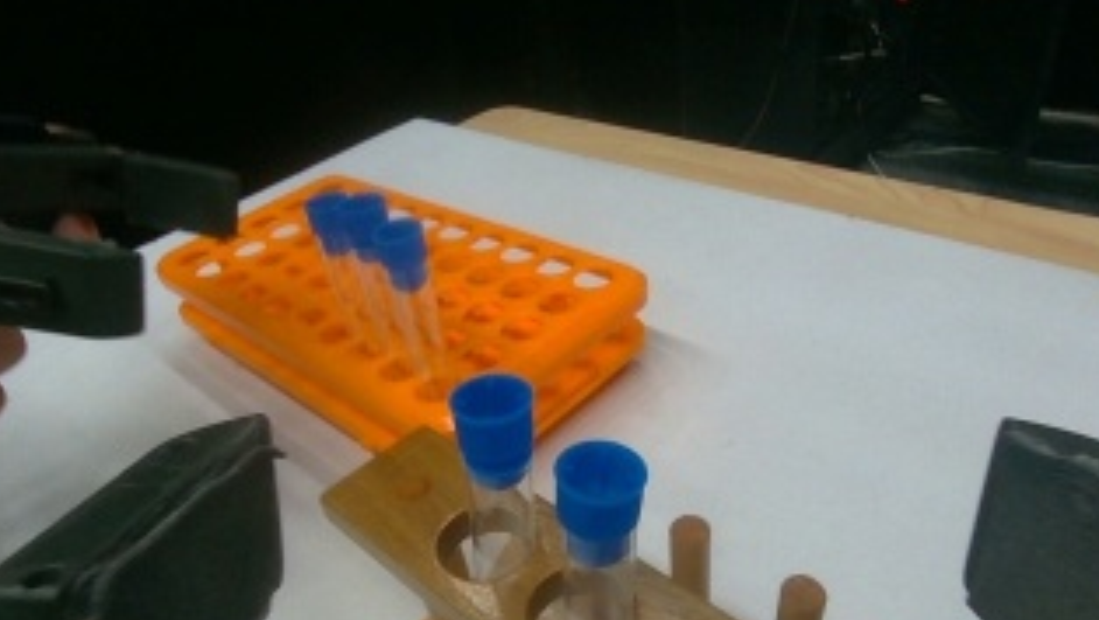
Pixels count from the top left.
- Scanning the photo from top to bottom, do you reach the blue cap at column 491, row 401 before the blue-capped tube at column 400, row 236?
a. yes b. no
- b.
- Ranked by vertical place in the image, with rank 1 nearest the top edge, which of the blue-capped tube or the blue cap at column 491, row 401 has the higher-numbered rank?
a. the blue-capped tube b. the blue cap
- b.
- At a constant speed, which of the blue cap at column 491, row 401 or the blue-capped tube would the camera reach sooner if heading straight for it?
a. the blue cap b. the blue-capped tube
- a.
- Would the blue cap at column 491, row 401 need a longer hook than the blue-capped tube to pull it in to the camera?
a. yes b. no
- b.
